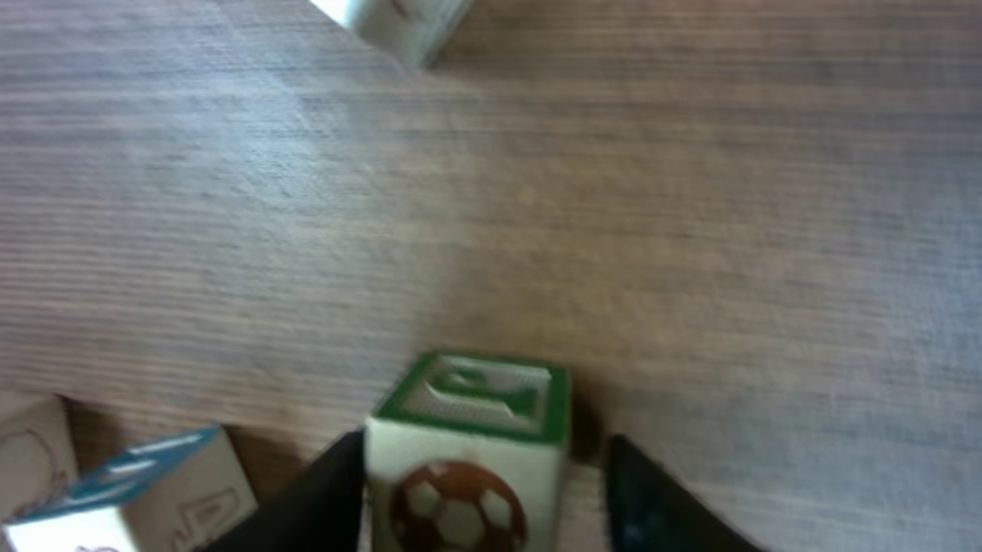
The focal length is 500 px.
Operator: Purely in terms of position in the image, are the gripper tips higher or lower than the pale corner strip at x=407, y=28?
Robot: Lower
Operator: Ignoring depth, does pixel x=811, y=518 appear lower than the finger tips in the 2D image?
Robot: Yes
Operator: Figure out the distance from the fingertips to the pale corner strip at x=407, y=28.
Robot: 7.5cm
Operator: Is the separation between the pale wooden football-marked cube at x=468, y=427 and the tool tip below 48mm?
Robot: Yes
